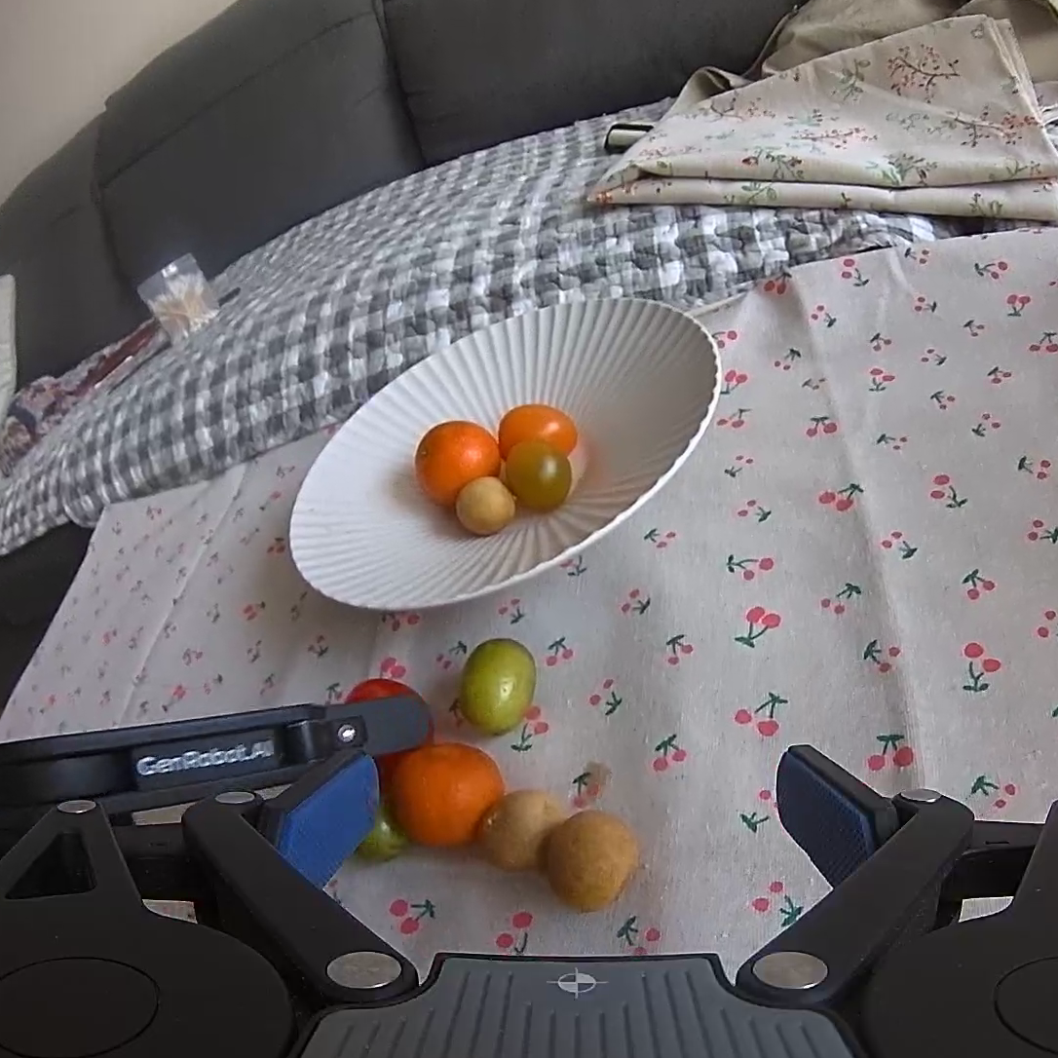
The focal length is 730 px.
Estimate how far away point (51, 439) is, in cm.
70.7
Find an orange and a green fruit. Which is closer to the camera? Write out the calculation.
Orange: pixel (444, 786), depth ≈ 21.7 cm
Green fruit: pixel (499, 672), depth ≈ 25.1 cm
Depths: 21.7 < 25.1
Answer: orange
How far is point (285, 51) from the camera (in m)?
0.762
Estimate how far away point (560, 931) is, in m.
0.196
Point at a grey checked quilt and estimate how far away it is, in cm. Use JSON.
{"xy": [488, 237], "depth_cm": 47.2}
